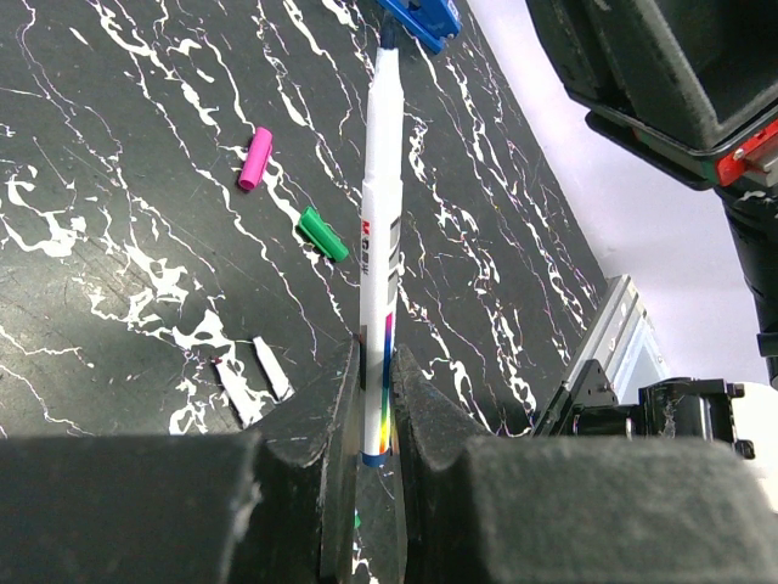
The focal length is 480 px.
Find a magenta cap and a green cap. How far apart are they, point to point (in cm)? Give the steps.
Magenta cap: pixel (260, 149), depth ≈ 30.2 cm
Green cap: pixel (311, 225), depth ≈ 31.7 cm
Offset across the image ≈ 5.6 cm
Depth offset = 31.7 − 30.2 = 1.5 cm
Straight-line distance = √(offset across the image² + depth offset²) = √(5.6² + 1.5²) = 5.8 cm
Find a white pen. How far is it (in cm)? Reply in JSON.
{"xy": [382, 187], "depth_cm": 11.4}
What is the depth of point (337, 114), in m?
0.370
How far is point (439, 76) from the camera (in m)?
0.481
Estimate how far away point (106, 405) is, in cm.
22.1
